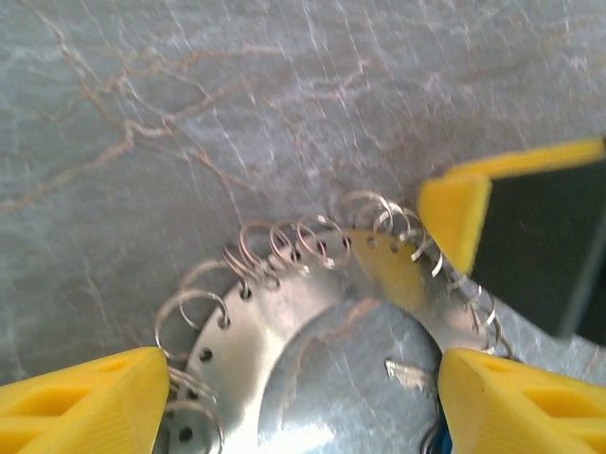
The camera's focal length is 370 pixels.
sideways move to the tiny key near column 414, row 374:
4.8 cm right
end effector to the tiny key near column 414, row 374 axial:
4.8 cm
